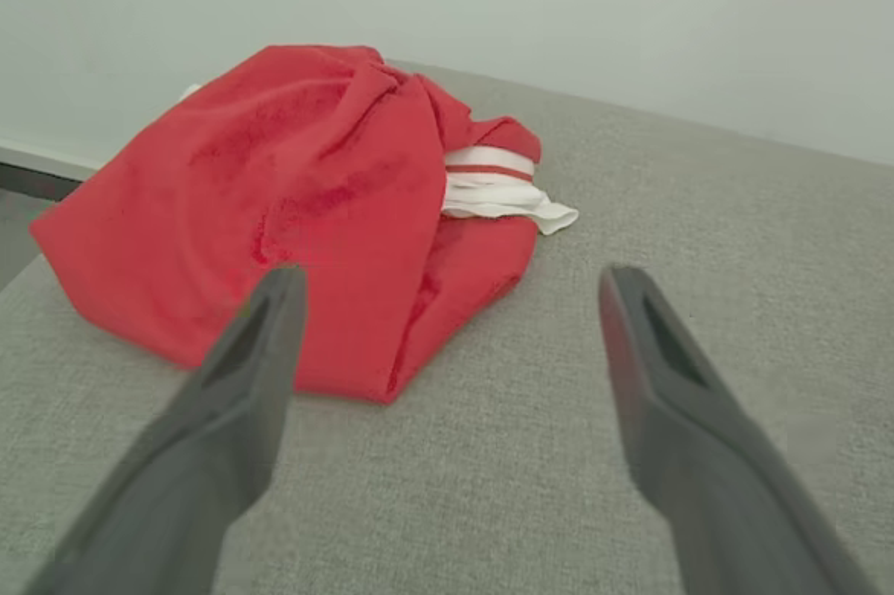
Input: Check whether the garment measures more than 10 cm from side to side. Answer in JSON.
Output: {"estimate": true}
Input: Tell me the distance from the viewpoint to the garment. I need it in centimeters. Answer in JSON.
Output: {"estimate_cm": 27.4}
